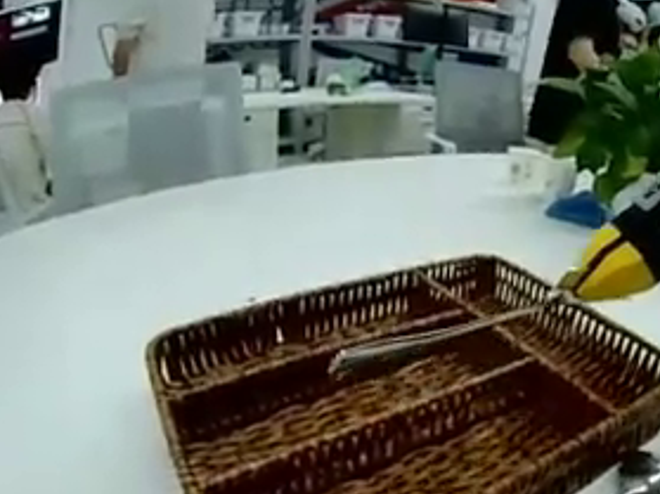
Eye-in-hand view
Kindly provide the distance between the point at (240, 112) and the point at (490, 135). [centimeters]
148 centimeters

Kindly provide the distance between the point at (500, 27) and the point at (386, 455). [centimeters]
554 centimeters

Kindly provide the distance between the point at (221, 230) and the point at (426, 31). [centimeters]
463 centimeters

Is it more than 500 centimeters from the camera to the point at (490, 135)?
no

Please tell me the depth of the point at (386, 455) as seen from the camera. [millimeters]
291 millimeters

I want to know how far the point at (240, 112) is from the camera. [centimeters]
114 centimeters

